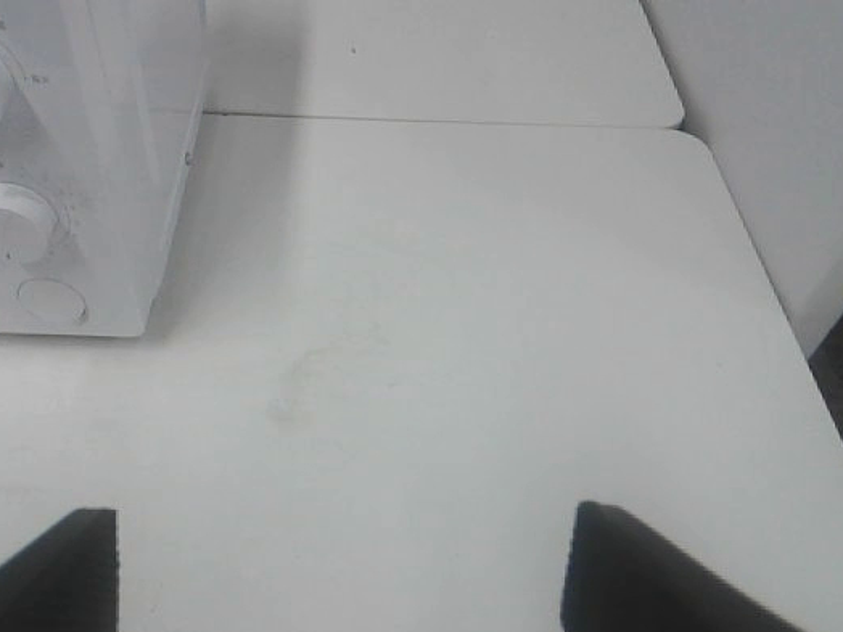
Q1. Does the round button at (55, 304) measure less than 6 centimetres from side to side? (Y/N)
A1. Y

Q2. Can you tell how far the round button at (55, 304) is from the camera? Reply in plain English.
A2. Looking through the camera, the round button at (55, 304) is about 42.8 centimetres away.

